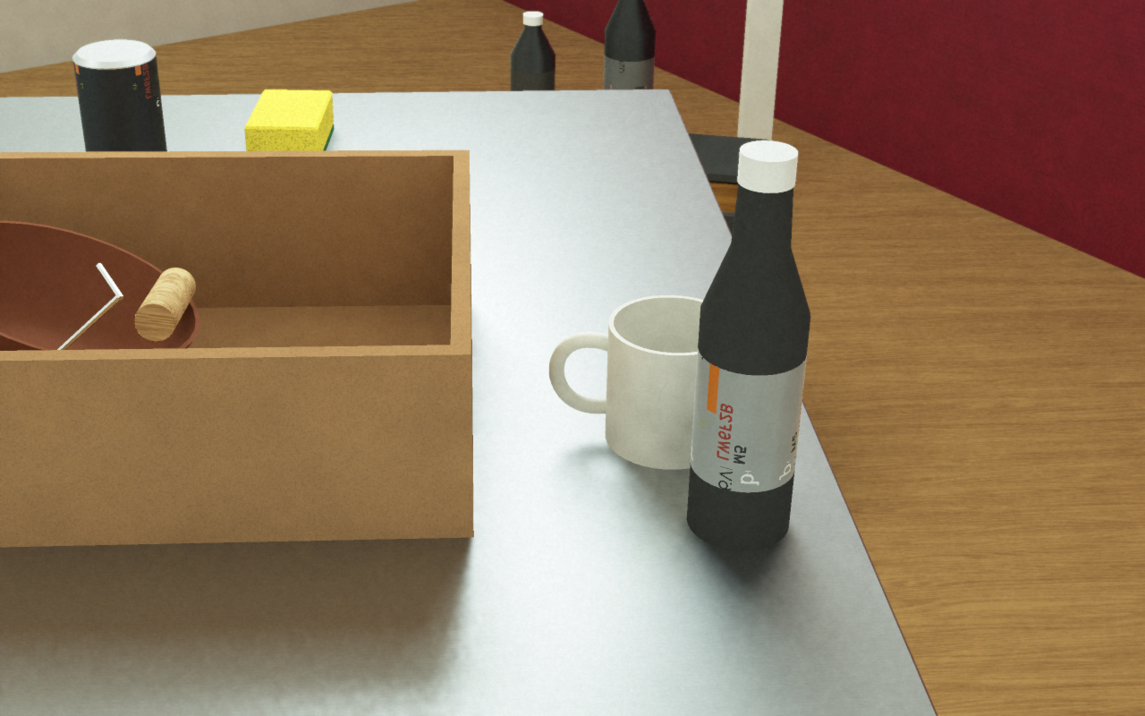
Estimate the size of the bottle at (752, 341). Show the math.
Physical size ≈ 23.5 cm
Edges: (738, 549), (767, 140)
Apparent size = √((767 − 738)² + (549 − 140)²) = 410 px
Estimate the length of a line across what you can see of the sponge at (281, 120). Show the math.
Physical size ≈ 7.9 cm
Edges: (248, 120), (333, 120)
Apparent size = 333 − 248 = 85 px
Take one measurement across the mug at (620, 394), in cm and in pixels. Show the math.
Physical size ≈ 9.5 cm
Edges: (616, 453), (628, 302)
Apparent size = √((628 − 616)² + (453 − 302)²) = 151 px
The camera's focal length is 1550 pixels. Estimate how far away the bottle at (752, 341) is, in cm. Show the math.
Depth = focal length × physical size ÷ apparent size = 1550 × 23.5 ÷ 410 = 88.8 cm
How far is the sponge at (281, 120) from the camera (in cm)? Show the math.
Depth = focal length × physical size ÷ apparent size = 1550 × 7.9 ÷ 85 = 144.1 cm
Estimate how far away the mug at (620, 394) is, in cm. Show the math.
Depth = focal length × physical size ÷ apparent size = 1550 × 9.5 ÷ 151 = 97.5 cm
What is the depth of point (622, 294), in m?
1.17
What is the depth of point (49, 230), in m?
1.01
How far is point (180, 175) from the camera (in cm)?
108.1
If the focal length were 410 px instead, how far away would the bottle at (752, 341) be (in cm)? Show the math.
Depth = focal length × physical size ÷ apparent size = 410 × 23.5 ÷ 410 = 23.5 cm
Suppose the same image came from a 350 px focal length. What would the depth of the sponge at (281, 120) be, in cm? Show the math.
Depth = focal length × physical size ÷ apparent size = 350 × 7.9 ÷ 85 = 32.5 cm
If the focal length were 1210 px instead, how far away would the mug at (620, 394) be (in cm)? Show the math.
Depth = focal length × physical size ÷ apparent size = 1210 × 9.5 ÷ 151 = 76.1 cm
